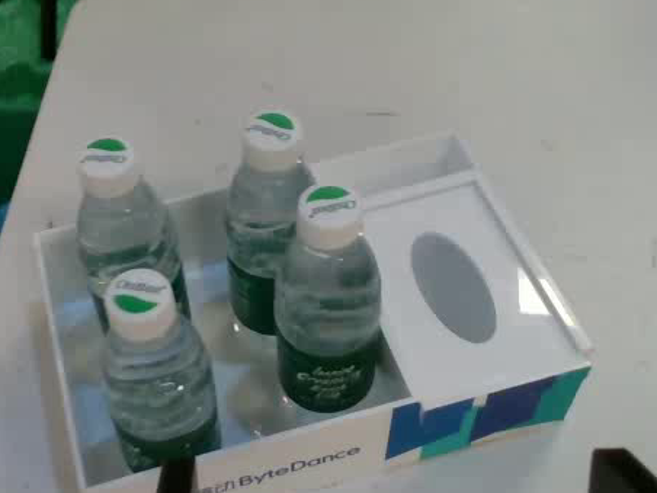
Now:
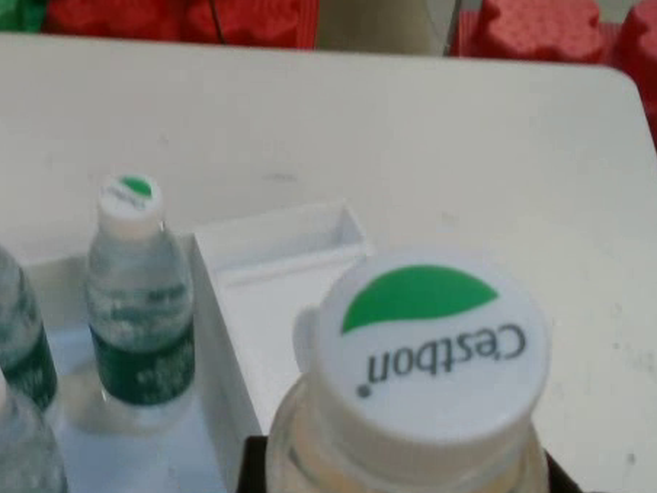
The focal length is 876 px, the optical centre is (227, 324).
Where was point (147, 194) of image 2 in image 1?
[290, 127]
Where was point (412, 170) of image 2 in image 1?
[514, 100]
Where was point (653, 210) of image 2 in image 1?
out of view
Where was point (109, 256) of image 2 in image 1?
[251, 188]
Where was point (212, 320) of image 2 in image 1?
hidden
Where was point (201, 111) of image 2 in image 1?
[301, 55]
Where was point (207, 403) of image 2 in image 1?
hidden
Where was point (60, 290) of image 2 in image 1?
[188, 230]
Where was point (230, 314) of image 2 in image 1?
hidden
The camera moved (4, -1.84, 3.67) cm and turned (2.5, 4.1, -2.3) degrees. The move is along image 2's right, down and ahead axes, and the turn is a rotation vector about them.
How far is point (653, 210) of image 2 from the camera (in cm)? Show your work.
Same point in image 1: out of view, so can't triangulate
Estimated depth ≈ 68.0 cm
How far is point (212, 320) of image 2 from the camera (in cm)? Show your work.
Same point in image 1: hidden, so can't triangulate
Estimated depth ≈ 54.8 cm
